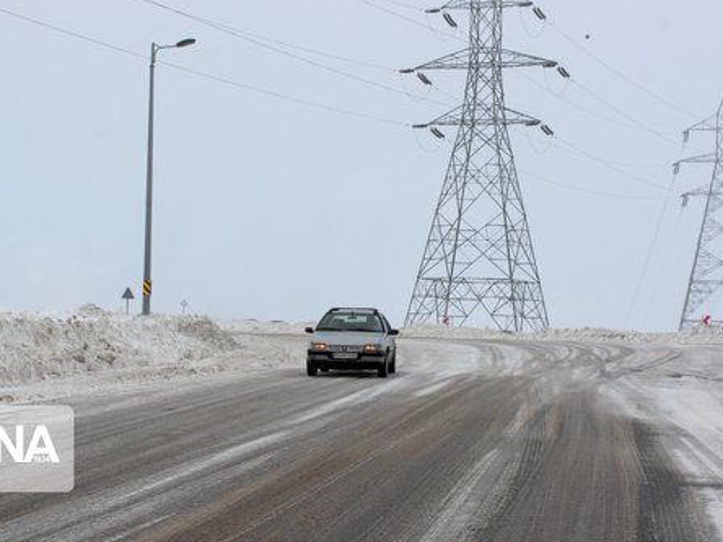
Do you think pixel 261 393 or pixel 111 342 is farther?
pixel 111 342

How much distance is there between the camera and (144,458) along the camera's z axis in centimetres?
1080

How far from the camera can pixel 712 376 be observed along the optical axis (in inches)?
997

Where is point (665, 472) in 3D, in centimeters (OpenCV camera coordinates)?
(304, 202, 1045)

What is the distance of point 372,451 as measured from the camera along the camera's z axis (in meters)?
11.5

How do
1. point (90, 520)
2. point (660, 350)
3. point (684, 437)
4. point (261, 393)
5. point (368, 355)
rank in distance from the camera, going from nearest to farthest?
point (90, 520), point (684, 437), point (261, 393), point (368, 355), point (660, 350)

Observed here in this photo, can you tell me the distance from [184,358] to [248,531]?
20.7 meters

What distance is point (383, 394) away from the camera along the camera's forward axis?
19.0 m

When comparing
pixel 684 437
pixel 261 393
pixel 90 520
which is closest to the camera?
pixel 90 520

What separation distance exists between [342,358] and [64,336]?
621cm

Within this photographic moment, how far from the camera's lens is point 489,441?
493 inches

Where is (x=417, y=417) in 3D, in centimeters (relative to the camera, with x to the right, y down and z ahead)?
(81, 211, 1510)

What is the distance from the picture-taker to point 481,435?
1313cm

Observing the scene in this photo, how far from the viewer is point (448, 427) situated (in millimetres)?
13952

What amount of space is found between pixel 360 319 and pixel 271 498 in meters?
17.0

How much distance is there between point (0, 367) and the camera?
2026 cm

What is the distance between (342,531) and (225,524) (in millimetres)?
870

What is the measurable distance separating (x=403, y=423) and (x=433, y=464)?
141 inches

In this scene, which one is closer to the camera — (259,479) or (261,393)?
(259,479)

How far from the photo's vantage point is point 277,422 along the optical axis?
14.3 meters

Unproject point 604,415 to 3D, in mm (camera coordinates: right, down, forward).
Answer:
(3713, 2211, 15943)

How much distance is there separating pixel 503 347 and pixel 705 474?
25762 millimetres

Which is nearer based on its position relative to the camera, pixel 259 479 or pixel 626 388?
pixel 259 479
